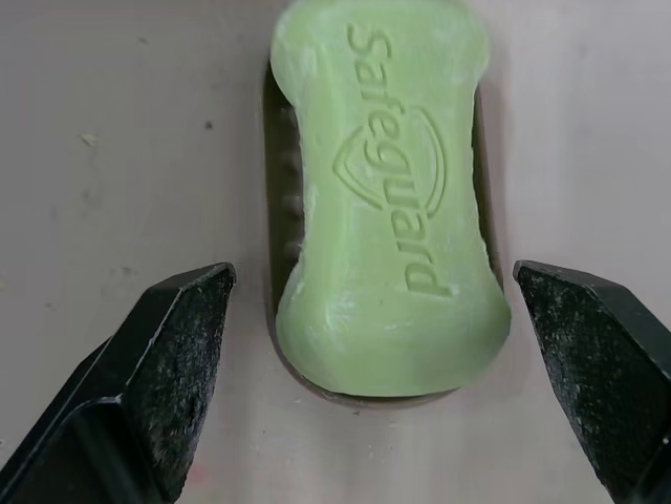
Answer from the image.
Operator: Which is the more distant of the green soap bar near (388, 210) and the spot at pixel (481, 182)?
Robot: the spot at pixel (481, 182)
Operator: Find the depth of the soap case near (274, 226). In centimetres, please. A rough figure will do.
Robot: 11 cm
Operator: Tell me how far into the scene the spot at pixel (263, 412) sits, measured from the camera. In centimetres, please. A rough figure will do.
Robot: 10 cm
Operator: Guess how far the spot at pixel (453, 312) is from the lens. In centimetres, please. A rough figure will do.
Robot: 8 cm
Operator: How far would I have to move to get from the soap case near (274, 226) to the green soap bar near (388, 210) in a straight line? In centimetres, please. A rough figure will do.
Robot: 4 cm
Operator: The spot at pixel (463, 487) and the spot at pixel (368, 175): which of them is farther from the lens?
Robot: the spot at pixel (463, 487)
Operator: Between the spot at pixel (463, 487) and the spot at pixel (368, 175), how far is it? In centimetres, please. A rough figure will do.
Robot: 8 cm
Operator: Range to the spot at pixel (510, 488)? In centimetres, please. A rough figure will do.
Robot: 10 cm
